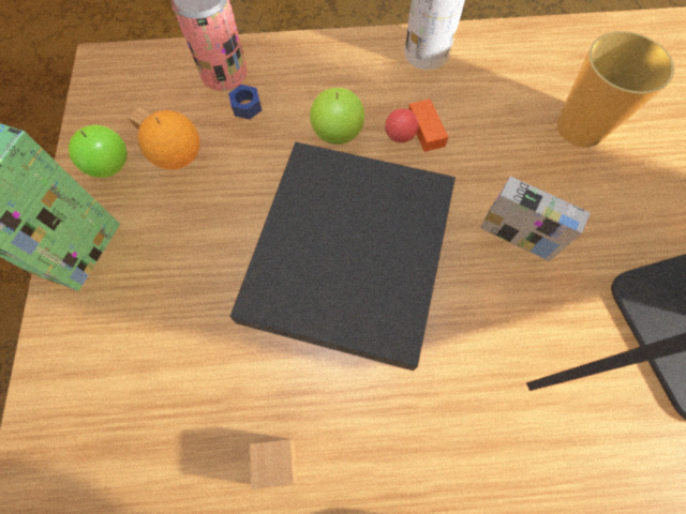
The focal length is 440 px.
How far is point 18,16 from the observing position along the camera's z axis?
1919mm

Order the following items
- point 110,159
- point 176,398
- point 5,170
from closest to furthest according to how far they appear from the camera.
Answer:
point 5,170 < point 176,398 < point 110,159

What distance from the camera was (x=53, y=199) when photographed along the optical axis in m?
0.43

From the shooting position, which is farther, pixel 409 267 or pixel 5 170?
pixel 409 267

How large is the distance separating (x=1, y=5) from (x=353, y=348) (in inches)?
96.24

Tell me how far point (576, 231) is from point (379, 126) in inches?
11.00

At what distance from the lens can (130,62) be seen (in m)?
0.64

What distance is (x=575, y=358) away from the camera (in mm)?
474

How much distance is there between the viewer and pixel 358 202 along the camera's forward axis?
1.678 feet

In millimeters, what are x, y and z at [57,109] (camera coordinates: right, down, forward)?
(-1115, -575, 1723)

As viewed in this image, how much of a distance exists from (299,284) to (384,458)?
195 mm

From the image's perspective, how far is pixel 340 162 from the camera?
533 mm

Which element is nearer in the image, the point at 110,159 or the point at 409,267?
the point at 409,267

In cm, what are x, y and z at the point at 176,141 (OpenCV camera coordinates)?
(-19.5, -13.5, 51.6)

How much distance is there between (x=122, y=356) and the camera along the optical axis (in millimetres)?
476

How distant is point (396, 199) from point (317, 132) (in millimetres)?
134

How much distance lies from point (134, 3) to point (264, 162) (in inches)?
74.23

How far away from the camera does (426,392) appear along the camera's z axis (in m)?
0.46

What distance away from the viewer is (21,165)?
38.3 cm

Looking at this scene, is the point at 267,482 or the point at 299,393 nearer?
the point at 267,482

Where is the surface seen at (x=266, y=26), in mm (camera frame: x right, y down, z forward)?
(-329, -991, 1893)

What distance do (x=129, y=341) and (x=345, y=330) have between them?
9.40 inches

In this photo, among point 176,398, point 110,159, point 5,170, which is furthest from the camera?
point 110,159
